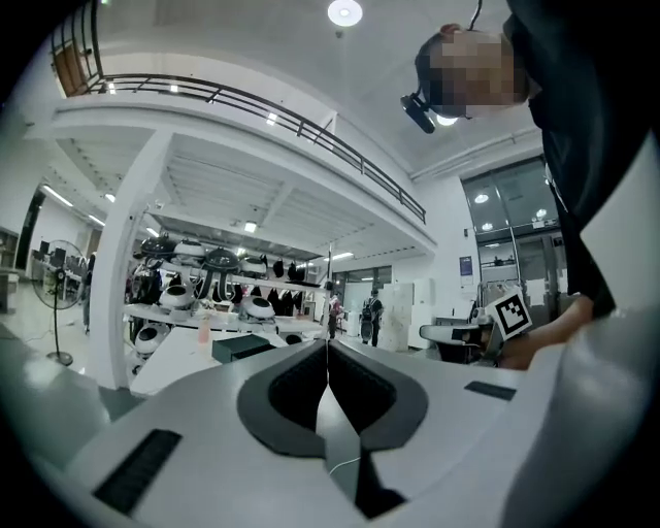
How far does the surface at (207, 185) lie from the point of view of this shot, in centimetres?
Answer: It's roughly 202.3 cm from the lens.
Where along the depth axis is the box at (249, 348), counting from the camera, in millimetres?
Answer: Roughly 599 mm from the viewpoint.
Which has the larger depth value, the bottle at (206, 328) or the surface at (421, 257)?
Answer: The more distant is the surface at (421, 257).
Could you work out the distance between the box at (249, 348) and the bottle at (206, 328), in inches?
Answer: I get 11.5 in.
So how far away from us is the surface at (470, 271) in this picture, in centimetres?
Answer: Roughly 280.9 cm.
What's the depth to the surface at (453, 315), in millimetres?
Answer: Close to 2909 mm.
